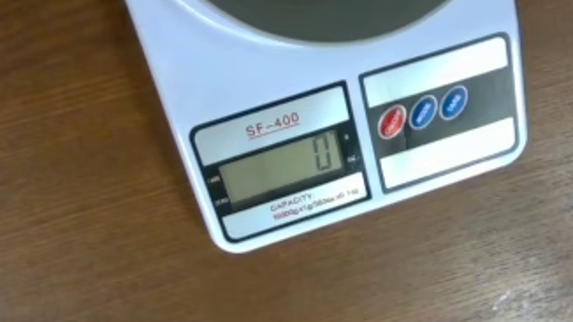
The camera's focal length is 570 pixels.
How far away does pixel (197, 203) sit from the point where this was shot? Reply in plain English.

Its depth is about 0.263 m.

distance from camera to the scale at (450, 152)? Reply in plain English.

Its depth is about 0.258 m.

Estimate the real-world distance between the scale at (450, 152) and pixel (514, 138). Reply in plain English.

Close to 0.031 m.

